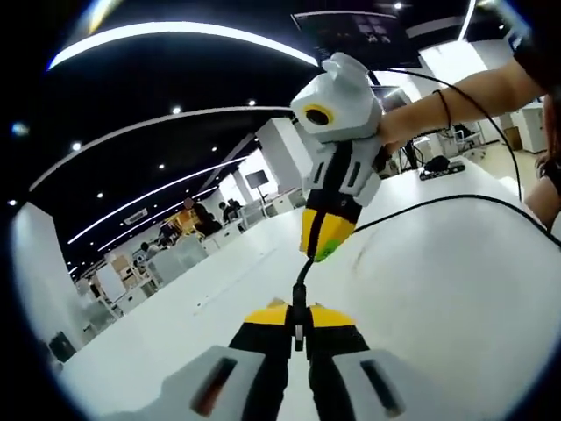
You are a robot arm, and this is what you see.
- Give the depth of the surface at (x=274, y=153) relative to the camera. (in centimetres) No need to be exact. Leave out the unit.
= 436
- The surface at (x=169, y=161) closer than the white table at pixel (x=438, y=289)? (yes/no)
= no
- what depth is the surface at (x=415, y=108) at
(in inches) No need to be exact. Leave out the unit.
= 6
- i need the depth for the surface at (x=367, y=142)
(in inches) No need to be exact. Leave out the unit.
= 6
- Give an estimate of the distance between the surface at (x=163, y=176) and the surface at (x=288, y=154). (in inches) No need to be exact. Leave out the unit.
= 133
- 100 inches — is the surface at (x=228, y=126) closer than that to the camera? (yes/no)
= no
